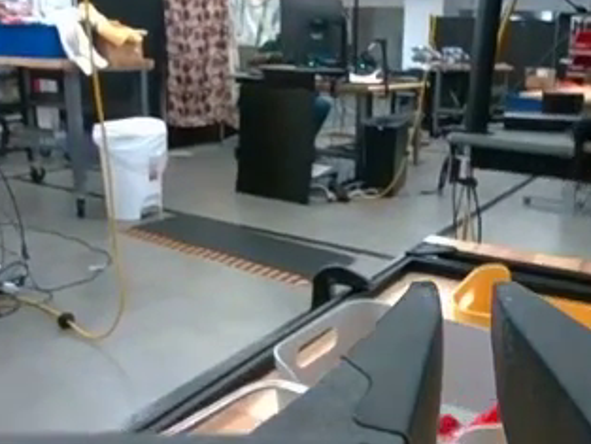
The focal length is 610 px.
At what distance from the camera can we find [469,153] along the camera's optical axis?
1193mm

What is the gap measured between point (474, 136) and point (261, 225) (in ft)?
9.869

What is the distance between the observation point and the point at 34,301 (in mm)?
3023

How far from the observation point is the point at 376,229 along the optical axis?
3991 millimetres

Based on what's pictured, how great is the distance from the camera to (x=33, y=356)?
2538 millimetres

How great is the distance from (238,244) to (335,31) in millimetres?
1922

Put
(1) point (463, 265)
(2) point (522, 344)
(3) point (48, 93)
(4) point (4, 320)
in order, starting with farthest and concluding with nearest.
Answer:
(3) point (48, 93)
(4) point (4, 320)
(1) point (463, 265)
(2) point (522, 344)

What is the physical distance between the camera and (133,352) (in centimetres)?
252.6

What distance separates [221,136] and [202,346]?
13.915 ft

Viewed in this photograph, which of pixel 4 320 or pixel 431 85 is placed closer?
pixel 4 320

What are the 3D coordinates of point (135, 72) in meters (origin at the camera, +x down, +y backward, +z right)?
(-1.044, -4.496, -1.086)

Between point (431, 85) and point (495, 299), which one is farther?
point (431, 85)

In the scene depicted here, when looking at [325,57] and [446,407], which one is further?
[325,57]

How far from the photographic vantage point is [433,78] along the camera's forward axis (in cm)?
532.2

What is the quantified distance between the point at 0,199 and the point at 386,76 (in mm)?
2929

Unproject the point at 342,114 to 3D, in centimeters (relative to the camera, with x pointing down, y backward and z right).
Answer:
(-95.3, -540.3, 43.2)

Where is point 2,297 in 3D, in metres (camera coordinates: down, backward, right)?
(0.340, -3.089, -1.305)

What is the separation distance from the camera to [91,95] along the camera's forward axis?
428.4 cm

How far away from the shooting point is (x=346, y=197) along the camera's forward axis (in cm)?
475.0

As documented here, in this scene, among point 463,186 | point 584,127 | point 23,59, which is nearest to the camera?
point 584,127

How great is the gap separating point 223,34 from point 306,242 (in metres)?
3.277

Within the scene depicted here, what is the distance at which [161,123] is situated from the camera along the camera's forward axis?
4.229 metres

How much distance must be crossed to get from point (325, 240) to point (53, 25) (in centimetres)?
205.2
